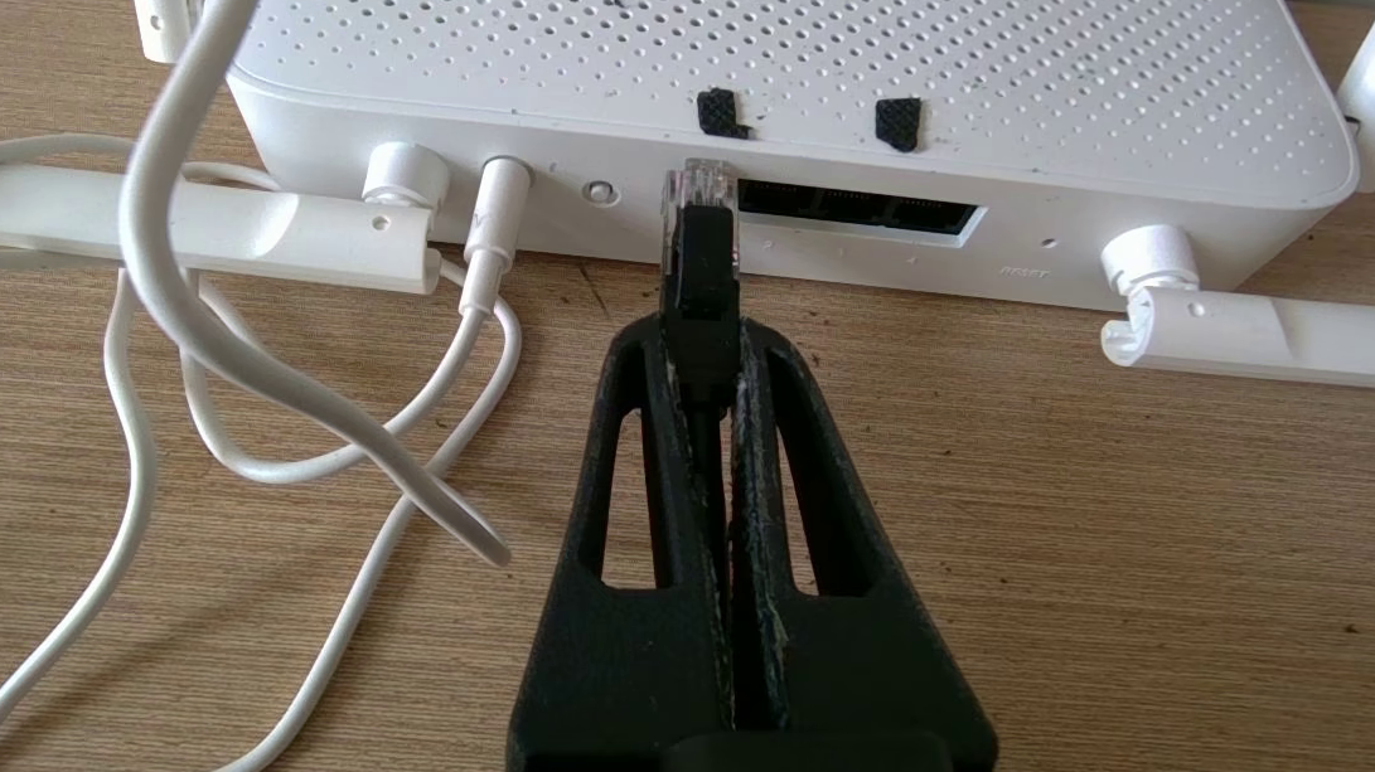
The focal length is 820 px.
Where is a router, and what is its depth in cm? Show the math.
Position in the image: (1079, 39)
Opposite edges: (242, 113), (1340, 113)
Span in the image = 1340 - 242 = 1098 px
True span: about 20.2 cm
Depth = focal length * true span / span in the image = 820 * 20.2 / 1098 = 15.1 cm
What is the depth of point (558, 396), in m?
0.153
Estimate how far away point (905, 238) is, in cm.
15.6
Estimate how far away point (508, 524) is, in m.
0.141
